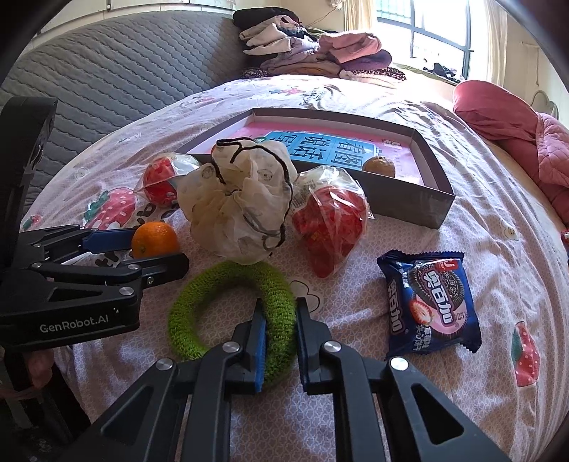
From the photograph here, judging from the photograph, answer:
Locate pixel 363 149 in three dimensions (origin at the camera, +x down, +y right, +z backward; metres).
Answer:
(-0.139, 0.113, -0.267)

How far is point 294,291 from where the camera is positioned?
0.132 meters

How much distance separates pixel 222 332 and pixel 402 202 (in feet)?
0.558

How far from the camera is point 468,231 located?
153mm

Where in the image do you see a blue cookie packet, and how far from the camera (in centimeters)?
(430,301), 9.9 centimeters

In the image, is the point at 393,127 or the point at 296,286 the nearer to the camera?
the point at 296,286

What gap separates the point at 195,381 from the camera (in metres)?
0.061

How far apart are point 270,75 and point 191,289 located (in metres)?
1.425

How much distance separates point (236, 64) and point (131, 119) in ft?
2.652

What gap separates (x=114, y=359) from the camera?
3.86 inches

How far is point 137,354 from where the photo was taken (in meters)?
0.101

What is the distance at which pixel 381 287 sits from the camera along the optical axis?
13.2 centimetres

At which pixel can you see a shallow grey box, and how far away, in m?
[420,209], 0.161 m

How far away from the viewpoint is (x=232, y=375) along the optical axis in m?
0.065

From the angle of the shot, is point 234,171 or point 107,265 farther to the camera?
point 107,265

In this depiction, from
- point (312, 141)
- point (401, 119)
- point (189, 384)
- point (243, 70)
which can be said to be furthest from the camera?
point (243, 70)

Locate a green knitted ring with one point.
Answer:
(198,320)

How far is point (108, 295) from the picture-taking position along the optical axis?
0.071 metres

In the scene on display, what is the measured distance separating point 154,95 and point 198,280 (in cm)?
94.5

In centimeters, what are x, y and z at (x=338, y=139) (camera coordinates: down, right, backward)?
(-16.4, 8.4, -29.0)

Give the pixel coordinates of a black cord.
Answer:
(286,173)
